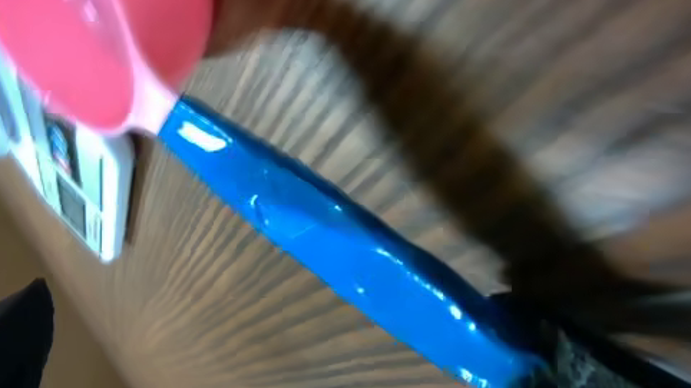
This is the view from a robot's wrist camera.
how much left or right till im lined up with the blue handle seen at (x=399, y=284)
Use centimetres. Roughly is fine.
right 2

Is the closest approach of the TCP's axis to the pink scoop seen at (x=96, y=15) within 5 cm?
no

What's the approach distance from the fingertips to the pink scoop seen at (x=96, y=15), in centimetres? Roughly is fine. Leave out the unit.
5

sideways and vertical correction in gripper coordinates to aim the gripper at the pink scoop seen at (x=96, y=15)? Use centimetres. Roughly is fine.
left 5 and up 5

